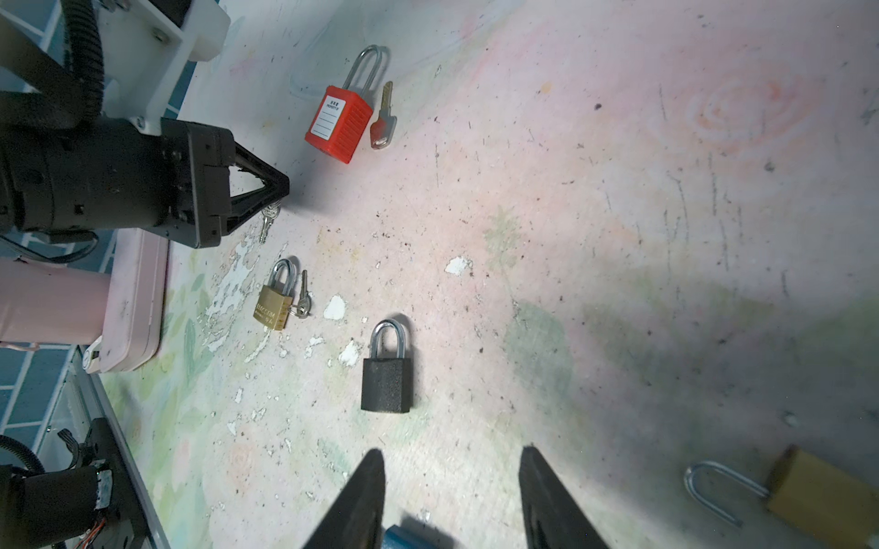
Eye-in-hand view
For a grab at the centre of this view, which way would the grab be too far relative to the bigger brass padlock at (273, 305), right or left?
Answer:
Right
In a left-to-right mirrored copy of this picture, which half holds the bigger brass padlock at (273, 305): right or left?
Answer:
Right
